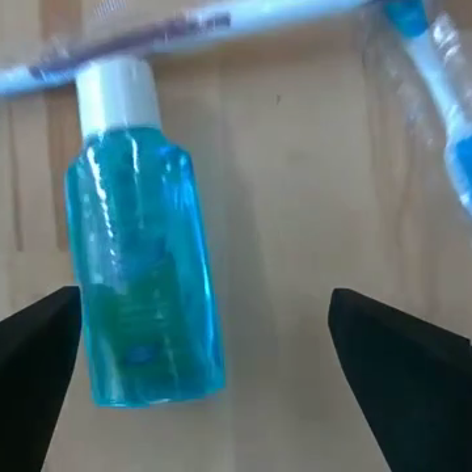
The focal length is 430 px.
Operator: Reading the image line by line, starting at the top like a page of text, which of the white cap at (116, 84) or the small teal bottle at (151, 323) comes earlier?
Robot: The white cap
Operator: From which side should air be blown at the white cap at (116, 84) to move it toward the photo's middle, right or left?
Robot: Left
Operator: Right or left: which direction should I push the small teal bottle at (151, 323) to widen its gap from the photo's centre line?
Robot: Left
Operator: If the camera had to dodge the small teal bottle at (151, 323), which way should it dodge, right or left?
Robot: Right
